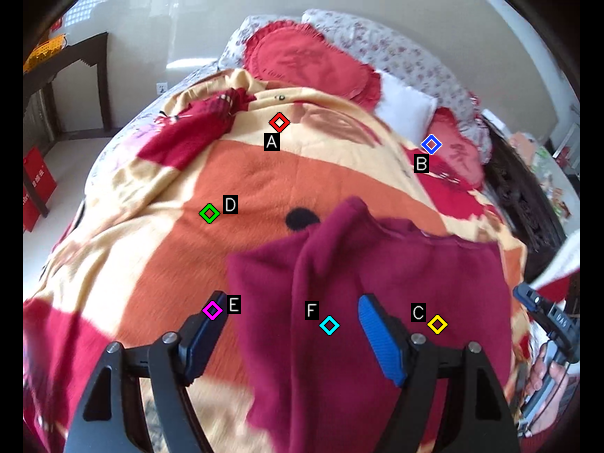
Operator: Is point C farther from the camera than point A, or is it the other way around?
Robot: Point A is farther.
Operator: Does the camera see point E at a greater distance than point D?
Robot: no
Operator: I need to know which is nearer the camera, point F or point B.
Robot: The nearer one is point F.
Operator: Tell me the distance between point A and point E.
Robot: That's roughly 10.7 inches.
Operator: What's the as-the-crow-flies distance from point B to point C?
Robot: About 31.4 inches.
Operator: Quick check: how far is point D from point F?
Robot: ~5.7 inches
